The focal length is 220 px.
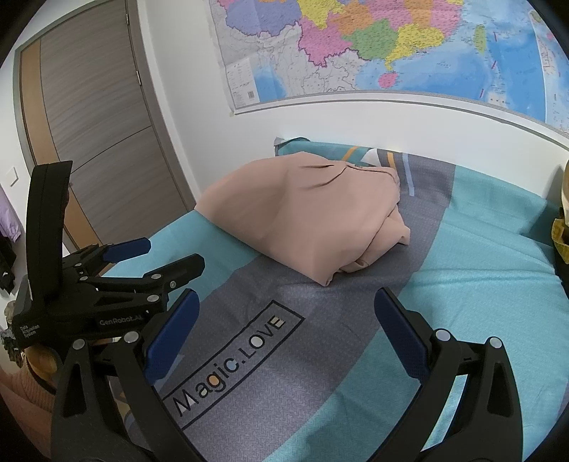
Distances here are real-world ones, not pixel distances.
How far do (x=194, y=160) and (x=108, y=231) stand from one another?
646mm

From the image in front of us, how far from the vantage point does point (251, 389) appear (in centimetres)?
14.2

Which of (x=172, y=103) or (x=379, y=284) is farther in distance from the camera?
(x=172, y=103)

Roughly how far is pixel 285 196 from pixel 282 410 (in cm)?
23.2

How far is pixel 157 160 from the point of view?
107.6 centimetres

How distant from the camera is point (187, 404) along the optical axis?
13.1 cm

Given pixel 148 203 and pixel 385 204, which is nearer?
pixel 385 204

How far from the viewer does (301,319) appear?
0.19 m

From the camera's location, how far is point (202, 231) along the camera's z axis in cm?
34.9

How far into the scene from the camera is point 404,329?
0.245 ft

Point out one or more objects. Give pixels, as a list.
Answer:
- wooden door (100,135)
- sheet (480,284)

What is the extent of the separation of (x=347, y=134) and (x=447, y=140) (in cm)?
20.5

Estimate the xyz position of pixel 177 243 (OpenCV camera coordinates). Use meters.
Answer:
(-0.178, 0.024, 0.340)

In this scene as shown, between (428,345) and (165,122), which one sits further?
(165,122)

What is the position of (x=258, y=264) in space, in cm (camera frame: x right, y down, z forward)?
(-3.1, 4.2, 26.1)

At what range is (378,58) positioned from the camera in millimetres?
261

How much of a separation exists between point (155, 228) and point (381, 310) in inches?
52.56

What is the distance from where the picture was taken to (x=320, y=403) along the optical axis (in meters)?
0.12
